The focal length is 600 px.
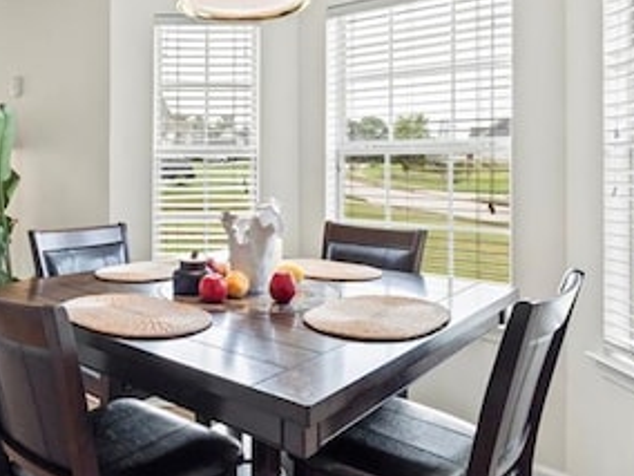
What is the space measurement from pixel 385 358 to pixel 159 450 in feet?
1.92

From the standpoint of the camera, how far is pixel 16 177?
3.23 m

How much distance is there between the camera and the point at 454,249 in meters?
2.99

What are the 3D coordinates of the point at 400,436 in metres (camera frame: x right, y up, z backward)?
(0.19, -0.48, -1.65)

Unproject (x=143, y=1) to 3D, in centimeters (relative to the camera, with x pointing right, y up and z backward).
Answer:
(-97, 133, -314)

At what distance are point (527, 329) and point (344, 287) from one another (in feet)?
2.85

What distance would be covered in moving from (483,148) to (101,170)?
1.98m

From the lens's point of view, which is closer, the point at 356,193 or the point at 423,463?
the point at 423,463

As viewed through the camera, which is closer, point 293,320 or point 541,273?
point 293,320

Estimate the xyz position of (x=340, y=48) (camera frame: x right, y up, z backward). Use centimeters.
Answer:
(11, 102, -318)

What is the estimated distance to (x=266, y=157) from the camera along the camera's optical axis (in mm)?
3345

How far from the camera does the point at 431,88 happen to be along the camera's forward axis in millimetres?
2967

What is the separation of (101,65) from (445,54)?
1819 millimetres

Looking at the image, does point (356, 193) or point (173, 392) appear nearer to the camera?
point (173, 392)

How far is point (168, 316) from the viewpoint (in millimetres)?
1619

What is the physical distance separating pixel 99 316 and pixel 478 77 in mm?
2037

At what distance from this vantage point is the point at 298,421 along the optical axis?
115cm

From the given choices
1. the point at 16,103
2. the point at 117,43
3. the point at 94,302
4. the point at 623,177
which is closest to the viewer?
the point at 94,302

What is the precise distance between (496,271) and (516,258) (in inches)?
4.7

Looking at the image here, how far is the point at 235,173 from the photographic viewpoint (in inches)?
133

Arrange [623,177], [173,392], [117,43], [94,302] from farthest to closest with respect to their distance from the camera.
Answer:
[117,43] → [623,177] → [94,302] → [173,392]

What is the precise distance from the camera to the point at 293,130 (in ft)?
11.0

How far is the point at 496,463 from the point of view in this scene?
1.46m
